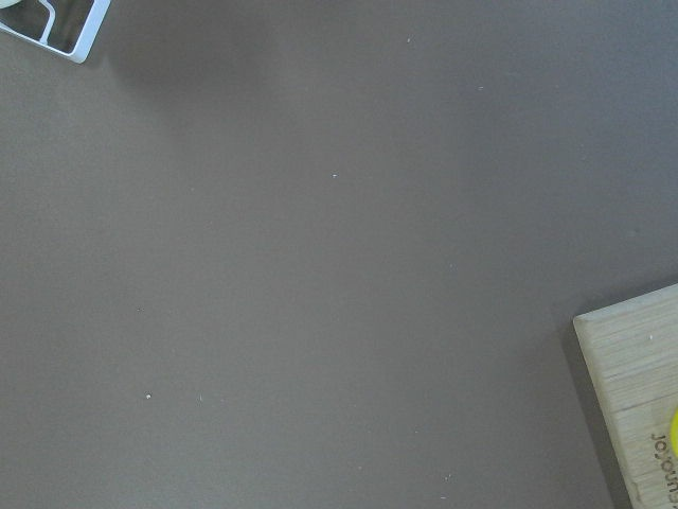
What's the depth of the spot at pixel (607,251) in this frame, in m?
~0.339 m.
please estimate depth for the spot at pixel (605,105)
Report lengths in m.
~0.341 m.
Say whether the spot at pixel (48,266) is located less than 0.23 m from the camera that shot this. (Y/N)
N.
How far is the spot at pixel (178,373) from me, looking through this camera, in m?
~0.347 m.
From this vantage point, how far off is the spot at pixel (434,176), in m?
~0.344 m.
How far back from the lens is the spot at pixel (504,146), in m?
~0.343 m.
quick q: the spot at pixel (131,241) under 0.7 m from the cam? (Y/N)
Y.
